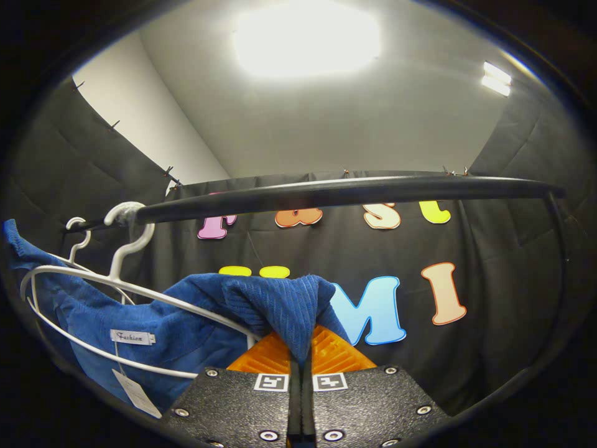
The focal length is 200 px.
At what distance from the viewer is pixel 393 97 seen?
150.8 cm

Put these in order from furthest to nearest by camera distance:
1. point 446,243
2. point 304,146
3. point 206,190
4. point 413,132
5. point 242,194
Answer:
point 304,146 > point 413,132 > point 206,190 > point 446,243 > point 242,194

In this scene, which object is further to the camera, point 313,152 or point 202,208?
point 313,152

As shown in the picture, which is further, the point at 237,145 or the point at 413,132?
the point at 237,145

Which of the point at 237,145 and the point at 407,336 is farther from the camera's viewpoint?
the point at 237,145

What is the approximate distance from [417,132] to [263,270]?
7.968 ft

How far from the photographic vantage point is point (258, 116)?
77.84 inches

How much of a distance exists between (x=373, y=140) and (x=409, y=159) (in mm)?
639

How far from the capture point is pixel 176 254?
89.0 centimetres

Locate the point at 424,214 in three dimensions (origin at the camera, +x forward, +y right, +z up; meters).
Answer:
(0.787, 0.579, 0.051)

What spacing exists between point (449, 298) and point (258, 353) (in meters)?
0.75

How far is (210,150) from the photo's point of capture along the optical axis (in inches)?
98.40

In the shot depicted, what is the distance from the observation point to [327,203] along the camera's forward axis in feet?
0.34

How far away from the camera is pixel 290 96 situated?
1707mm

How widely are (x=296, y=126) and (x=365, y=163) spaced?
1.14 meters

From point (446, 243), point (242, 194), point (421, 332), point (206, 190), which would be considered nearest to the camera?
point (242, 194)

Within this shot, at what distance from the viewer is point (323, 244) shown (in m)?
0.81

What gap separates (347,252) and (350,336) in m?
0.36

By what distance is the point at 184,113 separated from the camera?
186.3 cm

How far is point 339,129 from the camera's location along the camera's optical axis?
6.903 ft

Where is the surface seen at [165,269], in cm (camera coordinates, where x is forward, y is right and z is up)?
(82.5, -67.9, -25.8)

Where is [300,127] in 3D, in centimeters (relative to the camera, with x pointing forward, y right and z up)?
(213.1, 2.3, 131.1)

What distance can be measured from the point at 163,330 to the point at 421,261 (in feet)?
2.61
